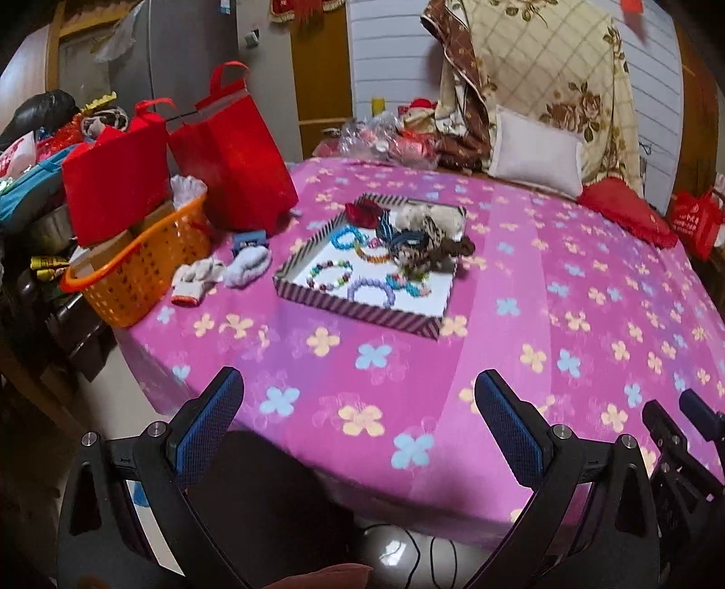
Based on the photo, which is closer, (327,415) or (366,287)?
(327,415)

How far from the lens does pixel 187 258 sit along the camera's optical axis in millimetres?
445

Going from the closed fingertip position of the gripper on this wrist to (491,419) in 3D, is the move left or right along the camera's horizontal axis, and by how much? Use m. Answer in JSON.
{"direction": "right", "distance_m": 0.052}

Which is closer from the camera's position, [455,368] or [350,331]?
[455,368]

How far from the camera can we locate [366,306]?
0.318 m

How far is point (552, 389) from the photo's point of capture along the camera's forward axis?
0.788 ft

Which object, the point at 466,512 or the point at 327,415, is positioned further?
the point at 327,415

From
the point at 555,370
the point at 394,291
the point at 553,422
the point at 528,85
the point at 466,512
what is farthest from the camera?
the point at 528,85

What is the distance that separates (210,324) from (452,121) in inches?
44.60

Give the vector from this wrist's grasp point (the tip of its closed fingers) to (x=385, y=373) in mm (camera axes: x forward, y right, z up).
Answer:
(150, 29, -45)

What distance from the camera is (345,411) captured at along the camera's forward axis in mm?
251

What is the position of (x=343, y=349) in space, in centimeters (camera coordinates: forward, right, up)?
(30.9, -1.7, -5.9)

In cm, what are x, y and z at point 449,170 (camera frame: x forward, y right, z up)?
(96.9, 35.4, 49.0)

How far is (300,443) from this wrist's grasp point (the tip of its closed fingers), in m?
0.147

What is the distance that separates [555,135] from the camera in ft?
2.655

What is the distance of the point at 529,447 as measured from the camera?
0.207 feet

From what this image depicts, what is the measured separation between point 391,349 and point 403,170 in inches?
28.49

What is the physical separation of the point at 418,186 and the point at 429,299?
0.476m

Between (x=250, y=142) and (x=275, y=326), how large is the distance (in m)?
0.315

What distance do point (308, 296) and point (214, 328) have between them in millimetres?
139

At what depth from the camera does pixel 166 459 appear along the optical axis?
0.055m

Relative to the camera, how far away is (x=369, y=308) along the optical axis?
319mm

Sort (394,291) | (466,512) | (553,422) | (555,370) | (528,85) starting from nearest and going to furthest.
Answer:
1. (466,512)
2. (553,422)
3. (555,370)
4. (394,291)
5. (528,85)

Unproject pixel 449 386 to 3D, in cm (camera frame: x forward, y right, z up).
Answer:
(26.2, 9.3, -9.2)

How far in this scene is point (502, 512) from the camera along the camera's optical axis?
6.18 inches

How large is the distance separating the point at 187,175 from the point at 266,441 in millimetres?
522

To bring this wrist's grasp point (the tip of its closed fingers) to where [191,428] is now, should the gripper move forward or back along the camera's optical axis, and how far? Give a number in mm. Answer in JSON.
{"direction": "back", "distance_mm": 63}
